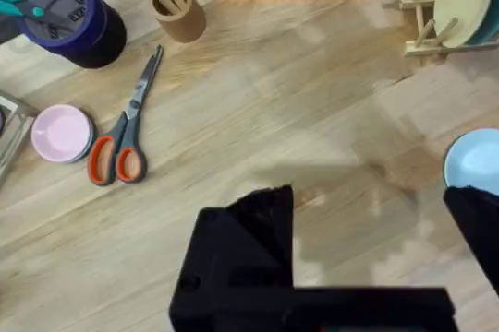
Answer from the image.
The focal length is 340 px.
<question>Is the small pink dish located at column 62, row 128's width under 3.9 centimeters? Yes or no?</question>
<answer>no</answer>
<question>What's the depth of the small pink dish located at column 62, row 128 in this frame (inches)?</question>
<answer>Close to 18.3 inches.</answer>
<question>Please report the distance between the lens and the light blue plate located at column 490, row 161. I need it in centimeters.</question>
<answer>Estimated at 44.1 centimeters.</answer>
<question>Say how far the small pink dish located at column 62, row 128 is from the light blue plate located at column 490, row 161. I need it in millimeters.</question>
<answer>My estimate is 579 millimeters.</answer>
